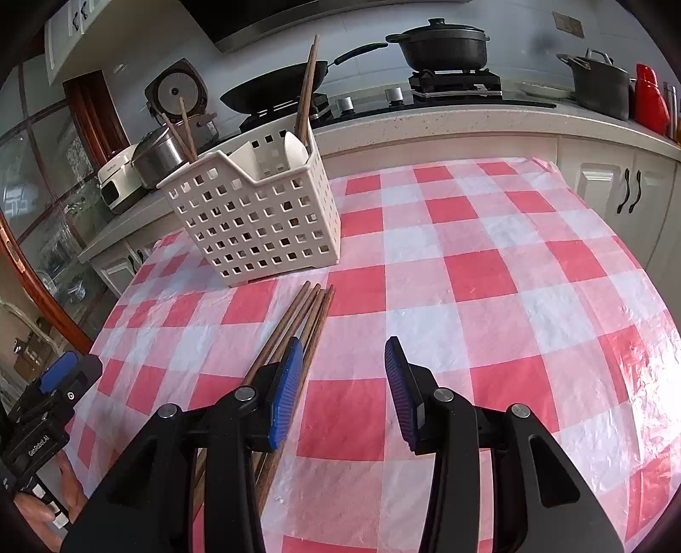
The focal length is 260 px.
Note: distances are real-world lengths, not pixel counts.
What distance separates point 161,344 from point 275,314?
162mm

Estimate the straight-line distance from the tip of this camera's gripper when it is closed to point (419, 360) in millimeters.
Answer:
69

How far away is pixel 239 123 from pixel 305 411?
1.11 m

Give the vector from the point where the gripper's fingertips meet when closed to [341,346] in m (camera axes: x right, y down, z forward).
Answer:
(-0.001, 0.014, 0.068)

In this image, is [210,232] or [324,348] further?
[210,232]

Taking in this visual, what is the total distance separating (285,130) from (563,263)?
1.024 feet

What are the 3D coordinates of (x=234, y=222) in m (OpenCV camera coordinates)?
(-0.103, -0.056, 0.232)

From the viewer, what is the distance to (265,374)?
0.09 m

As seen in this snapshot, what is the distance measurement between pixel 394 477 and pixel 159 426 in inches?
4.99

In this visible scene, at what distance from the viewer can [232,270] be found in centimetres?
27.5

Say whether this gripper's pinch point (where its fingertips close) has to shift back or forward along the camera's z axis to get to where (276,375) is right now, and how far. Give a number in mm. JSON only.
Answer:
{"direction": "back", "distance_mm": 43}

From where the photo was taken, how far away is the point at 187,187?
0.672 feet

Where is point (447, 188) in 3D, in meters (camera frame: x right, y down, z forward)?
(0.147, -0.129, 0.329)

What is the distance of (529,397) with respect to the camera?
0.405ft

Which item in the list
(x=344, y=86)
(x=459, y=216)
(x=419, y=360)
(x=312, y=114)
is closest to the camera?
(x=419, y=360)

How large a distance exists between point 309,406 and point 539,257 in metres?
0.24

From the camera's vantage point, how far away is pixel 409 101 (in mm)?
443

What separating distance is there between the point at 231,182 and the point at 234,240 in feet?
0.22

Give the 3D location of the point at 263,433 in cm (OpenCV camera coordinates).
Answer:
(-2.1, 4.1, 6.0)

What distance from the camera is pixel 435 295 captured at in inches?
8.17

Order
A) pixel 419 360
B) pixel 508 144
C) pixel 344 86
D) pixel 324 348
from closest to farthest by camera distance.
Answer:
pixel 419 360
pixel 324 348
pixel 508 144
pixel 344 86

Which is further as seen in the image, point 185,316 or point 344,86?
point 344,86

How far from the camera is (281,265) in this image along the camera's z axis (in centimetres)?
27.0

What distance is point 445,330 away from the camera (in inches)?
7.13

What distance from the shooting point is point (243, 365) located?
208mm

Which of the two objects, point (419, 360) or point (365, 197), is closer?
point (419, 360)

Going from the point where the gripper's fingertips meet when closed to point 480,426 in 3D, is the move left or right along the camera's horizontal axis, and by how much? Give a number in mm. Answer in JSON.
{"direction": "right", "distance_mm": 40}
